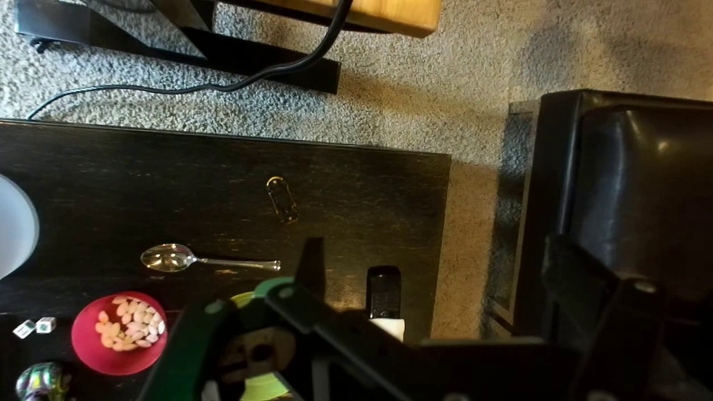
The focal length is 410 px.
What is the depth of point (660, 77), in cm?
118.3
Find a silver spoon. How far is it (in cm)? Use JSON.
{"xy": [167, 258], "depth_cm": 60.3}
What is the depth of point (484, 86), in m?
1.093
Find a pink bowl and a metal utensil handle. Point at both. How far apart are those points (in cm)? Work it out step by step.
Pink bowl: pixel (115, 363), depth ≈ 60.0 cm
Metal utensil handle: pixel (243, 263), depth ≈ 63.3 cm
Difference across the image ≈ 22.9 cm
Depth difference = 63.3 - 60.0 = 3.3 cm
Distance = √(difference across the image² + depth difference²) = √(22.9² + 3.3²) = 23.1 cm
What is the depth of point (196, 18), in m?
0.705
